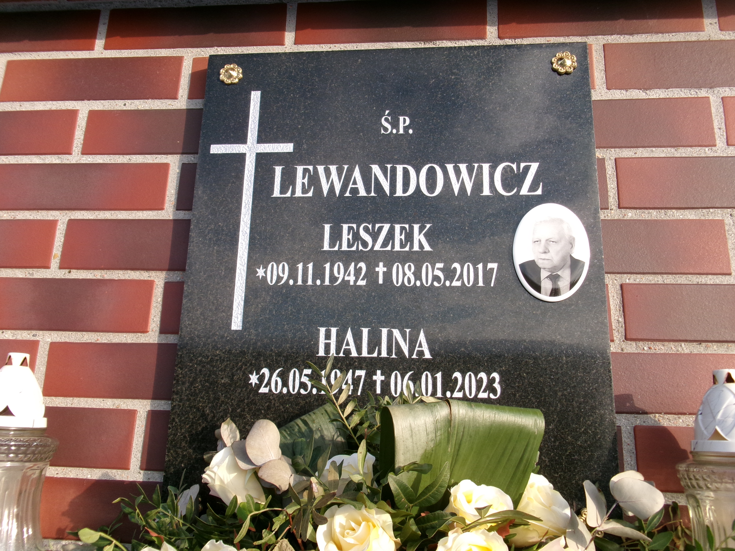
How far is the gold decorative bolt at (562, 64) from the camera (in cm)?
70.7
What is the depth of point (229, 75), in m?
0.741
